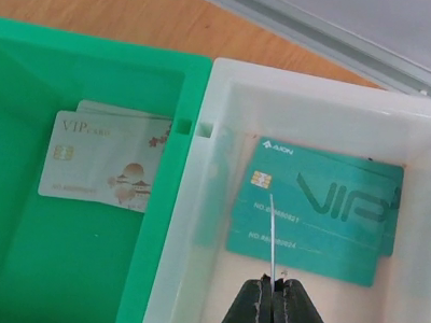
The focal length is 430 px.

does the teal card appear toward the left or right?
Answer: Right.
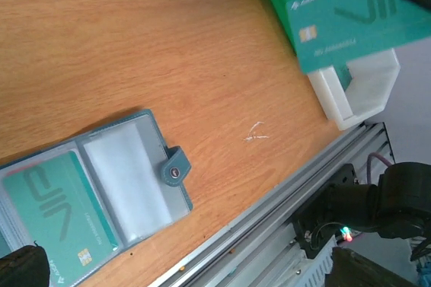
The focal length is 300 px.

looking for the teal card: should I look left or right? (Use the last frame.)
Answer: Left.
